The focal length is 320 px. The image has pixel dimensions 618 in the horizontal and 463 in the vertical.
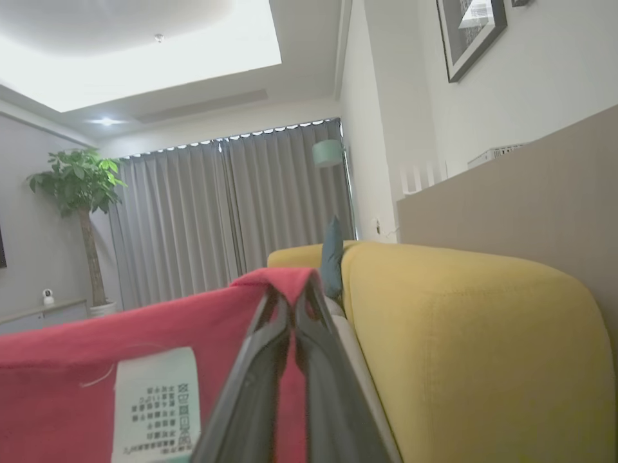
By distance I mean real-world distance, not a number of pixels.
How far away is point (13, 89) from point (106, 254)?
1863 millimetres

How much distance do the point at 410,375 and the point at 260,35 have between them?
3194 mm

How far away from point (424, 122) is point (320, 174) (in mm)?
2105

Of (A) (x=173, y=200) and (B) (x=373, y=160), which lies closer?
(B) (x=373, y=160)

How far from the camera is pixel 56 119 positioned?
328.0 centimetres

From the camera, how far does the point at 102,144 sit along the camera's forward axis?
396.1 cm

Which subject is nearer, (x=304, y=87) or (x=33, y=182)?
(x=33, y=182)

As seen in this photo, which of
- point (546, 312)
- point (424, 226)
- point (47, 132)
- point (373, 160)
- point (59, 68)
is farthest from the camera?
point (47, 132)

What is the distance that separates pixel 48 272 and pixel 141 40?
2.289 meters

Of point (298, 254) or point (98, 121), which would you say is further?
point (98, 121)

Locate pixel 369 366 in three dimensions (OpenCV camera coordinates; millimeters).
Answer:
(192, 430, 991)

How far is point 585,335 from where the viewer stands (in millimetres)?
468

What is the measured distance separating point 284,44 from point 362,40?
99.3 cm

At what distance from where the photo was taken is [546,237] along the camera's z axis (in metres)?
0.641

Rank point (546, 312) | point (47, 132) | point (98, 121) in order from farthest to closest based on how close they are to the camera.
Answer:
point (98, 121) > point (47, 132) > point (546, 312)

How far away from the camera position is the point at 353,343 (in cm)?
121.4

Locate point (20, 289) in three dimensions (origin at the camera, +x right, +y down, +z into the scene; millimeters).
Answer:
(-2513, 494, 2535)

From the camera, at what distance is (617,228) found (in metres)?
0.482

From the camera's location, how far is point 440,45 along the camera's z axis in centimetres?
164.4

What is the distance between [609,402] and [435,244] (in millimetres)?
850

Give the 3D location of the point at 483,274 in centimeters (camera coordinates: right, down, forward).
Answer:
(28.2, 7.1, 52.4)

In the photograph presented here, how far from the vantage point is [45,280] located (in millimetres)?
2792

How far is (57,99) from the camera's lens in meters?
3.065
